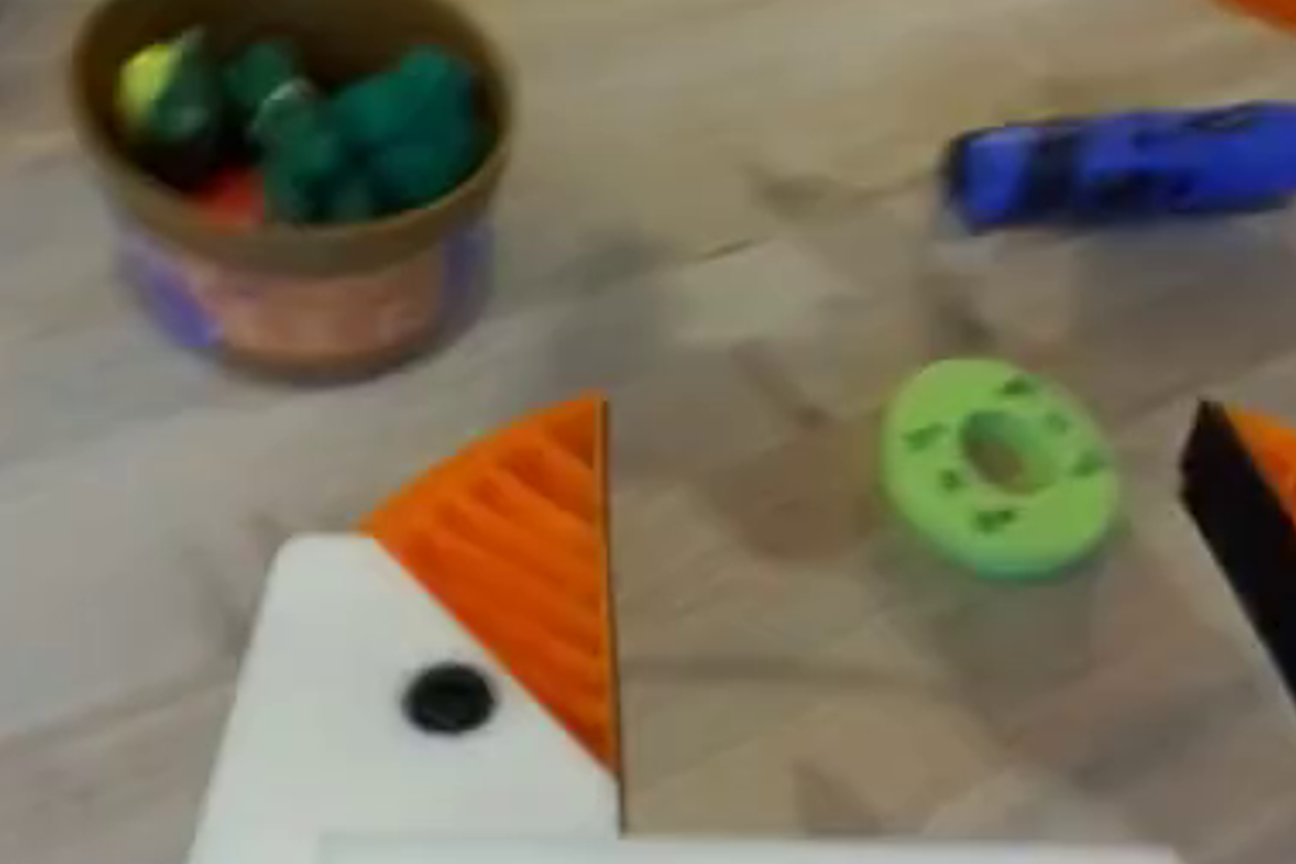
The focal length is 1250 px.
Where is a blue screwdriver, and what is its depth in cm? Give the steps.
Location: (1157, 162)
Edge pixels: (1145, 110), (1155, 216)
Span in the image = √((1155 − 1145)² + (216 − 110)²) = 106 px
True span ≈ 4.7 cm
Distance = focal length × true span / span in the image = 1250 × 4.7 / 106 = 55.4 cm
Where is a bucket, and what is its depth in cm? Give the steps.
Location: (296, 300)
Edge pixels: (83, 132), (493, 190)
Span in the image = √((493 − 83)² + (190 − 132)²) = 414 px
True span ≈ 12.5 cm
Distance = focal length × true span / span in the image = 1250 × 12.5 / 414 = 37.7 cm
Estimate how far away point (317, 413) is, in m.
0.442
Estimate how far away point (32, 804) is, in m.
0.355
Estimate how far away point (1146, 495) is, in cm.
49.0
